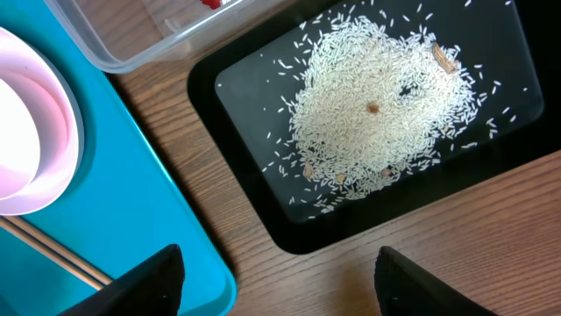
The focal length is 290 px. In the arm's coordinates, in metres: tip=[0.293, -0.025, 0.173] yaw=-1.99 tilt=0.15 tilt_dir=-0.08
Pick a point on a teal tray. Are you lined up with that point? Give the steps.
Teal tray: pixel (121, 214)
Where the gripper would land: (288, 139)
Gap right in the image: about -0.178 m
Gap up in the image: about -0.086 m
Image right, in the arm's axes = (cos(yaw), sin(yaw)) = (cos(-1.99), sin(-1.99)) = (-0.407, -0.913)
Image up, in the arm's axes = (-sin(yaw), cos(yaw)) = (0.913, -0.407)
Move = gap right * image right + gap up * image up = -0.178 * (-0.407, -0.913) + (-0.086) * (0.913, -0.407) = (-0.006, 0.198) m
Goal = tip + move = (0.293, -0.025) + (-0.006, 0.198) = (0.287, 0.173) m
Distance to move = sqrt((-0.006)^2 + 0.198^2) = 0.198 m
Lined up (within 0.02 m)? 0.198 >= 0.02, so no
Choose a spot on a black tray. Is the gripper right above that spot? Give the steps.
Black tray: pixel (230, 91)
Where the gripper would land: (288, 139)
Gap right in the image: about -0.054 m
Gap up in the image: about 0.044 m
Image right, in the arm's axes = (cos(yaw), sin(yaw)) = (cos(-1.99), sin(-1.99)) = (-0.407, -0.913)
Image up, in the arm's axes = (-sin(yaw), cos(yaw)) = (0.913, -0.407)
Move = gap right * image right + gap up * image up = -0.054 * (-0.407, -0.913) + 0.044 * (0.913, -0.407) = (0.062, 0.031) m
Goal = tip + move = (0.293, -0.025) + (0.062, 0.031) = (0.355, 0.006) m
Distance to move = sqrt(0.062^2 + 0.031^2) = 0.069 m
Lined up (within 0.02 m)? 0.069 >= 0.02, so no
